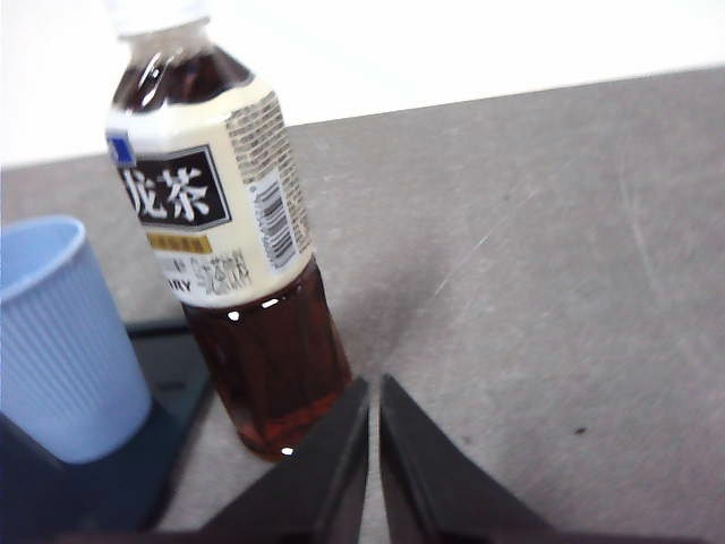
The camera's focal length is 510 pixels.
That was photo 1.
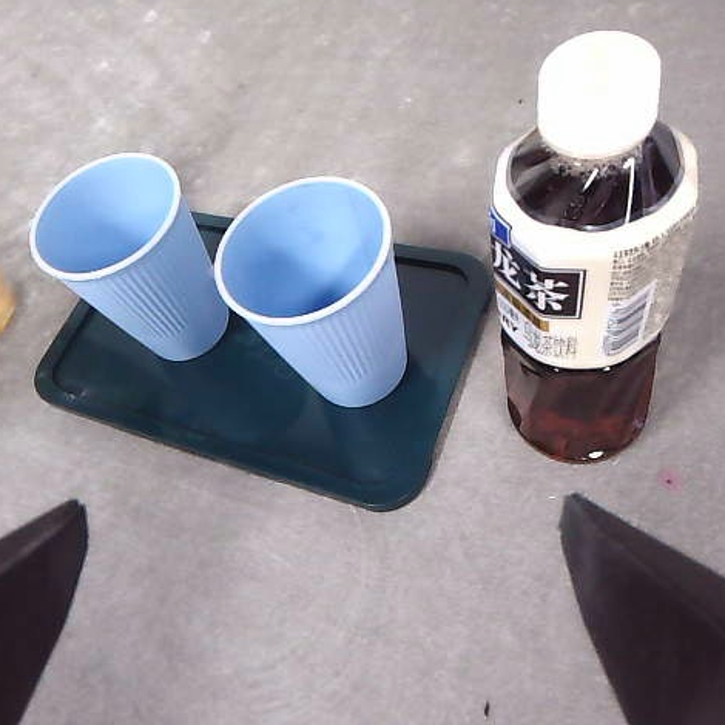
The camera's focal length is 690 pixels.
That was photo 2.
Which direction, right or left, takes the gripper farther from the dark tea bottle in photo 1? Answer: right
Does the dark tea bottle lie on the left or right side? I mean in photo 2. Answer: right
